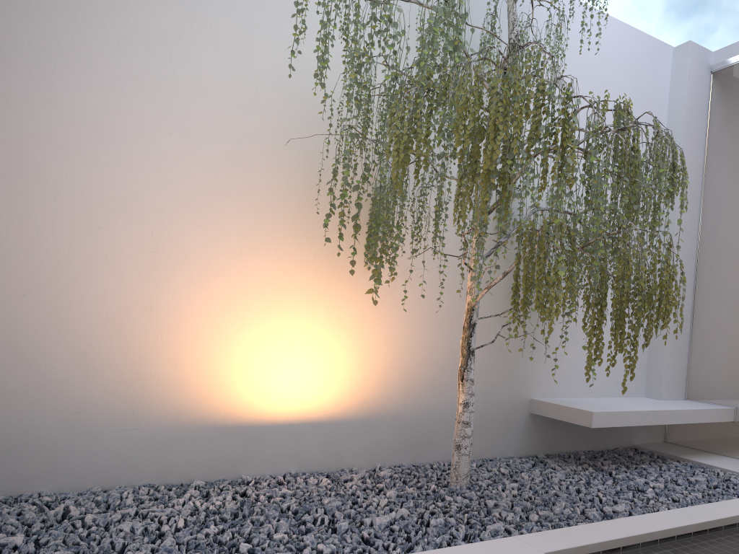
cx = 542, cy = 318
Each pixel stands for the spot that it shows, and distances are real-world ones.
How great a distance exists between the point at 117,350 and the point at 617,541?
2538 millimetres

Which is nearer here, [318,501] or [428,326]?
[318,501]

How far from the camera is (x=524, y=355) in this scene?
433cm

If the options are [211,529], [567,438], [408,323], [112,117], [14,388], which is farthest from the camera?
[567,438]

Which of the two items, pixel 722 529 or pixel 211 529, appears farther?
pixel 722 529

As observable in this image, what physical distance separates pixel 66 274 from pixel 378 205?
4.75 feet

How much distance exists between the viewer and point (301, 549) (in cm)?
234

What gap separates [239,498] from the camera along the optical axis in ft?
9.45

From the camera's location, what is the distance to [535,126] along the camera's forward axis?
7.76 feet

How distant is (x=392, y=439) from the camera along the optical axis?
3765mm

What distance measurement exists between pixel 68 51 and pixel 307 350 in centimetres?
179

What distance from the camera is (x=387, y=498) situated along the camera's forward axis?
10.2 feet

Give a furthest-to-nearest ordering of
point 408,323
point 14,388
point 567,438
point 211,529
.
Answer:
point 567,438 > point 408,323 > point 14,388 > point 211,529

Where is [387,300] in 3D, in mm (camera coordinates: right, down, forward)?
(-941, -108, 3721)

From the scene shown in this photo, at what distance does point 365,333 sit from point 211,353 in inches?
32.5

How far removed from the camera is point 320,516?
2655 mm

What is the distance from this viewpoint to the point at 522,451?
14.3ft

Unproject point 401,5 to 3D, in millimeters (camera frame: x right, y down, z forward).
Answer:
(-888, -1919, 3723)

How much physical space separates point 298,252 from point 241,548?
1712mm

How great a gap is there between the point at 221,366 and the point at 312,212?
0.96m

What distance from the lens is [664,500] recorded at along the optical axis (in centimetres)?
335

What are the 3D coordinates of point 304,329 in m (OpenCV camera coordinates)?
(-1.33, 0.06, 3.44)
